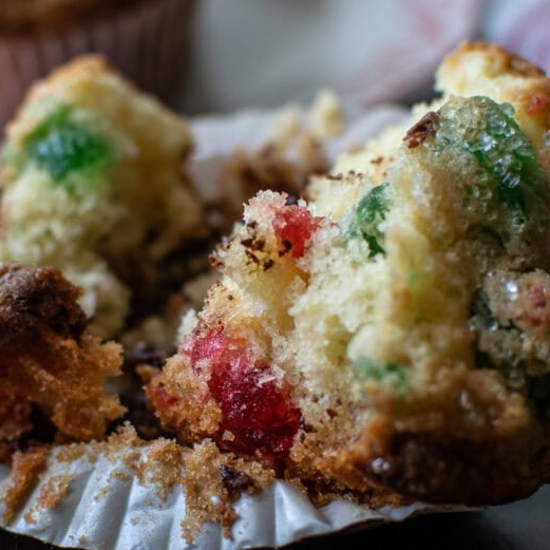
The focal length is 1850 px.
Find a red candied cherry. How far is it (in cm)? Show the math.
Position in the image: (245, 399)
Edge pixels: (205, 332), (283, 465)
Apparent span = √((283 − 205)² + (465 − 332)²) = 154 px
Actual span ≈ 1.9 cm
Depth = focal length × actual span ÷ apparent span = 1850 × 1.9 ÷ 154 = 22.8 cm
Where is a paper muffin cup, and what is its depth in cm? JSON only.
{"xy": [17, 60], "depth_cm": 36.9}
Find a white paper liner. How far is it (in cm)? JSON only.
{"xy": [138, 499], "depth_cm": 23.1}
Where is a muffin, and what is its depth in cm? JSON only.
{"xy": [434, 305], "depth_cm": 21.4}
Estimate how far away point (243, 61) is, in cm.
42.6
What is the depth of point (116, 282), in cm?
26.0
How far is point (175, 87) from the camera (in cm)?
41.6
